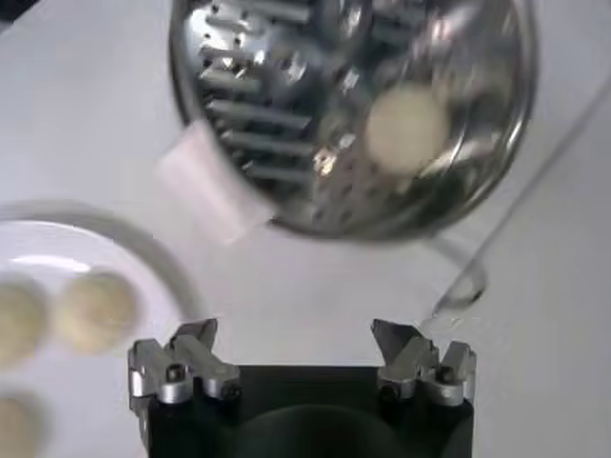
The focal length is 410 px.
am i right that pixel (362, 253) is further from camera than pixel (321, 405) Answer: yes
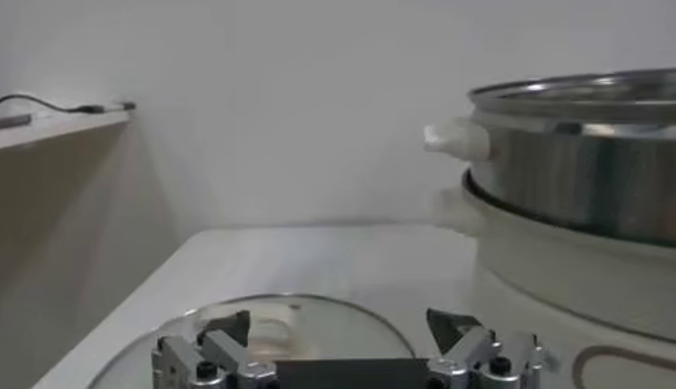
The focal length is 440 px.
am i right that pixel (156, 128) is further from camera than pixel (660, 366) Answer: yes
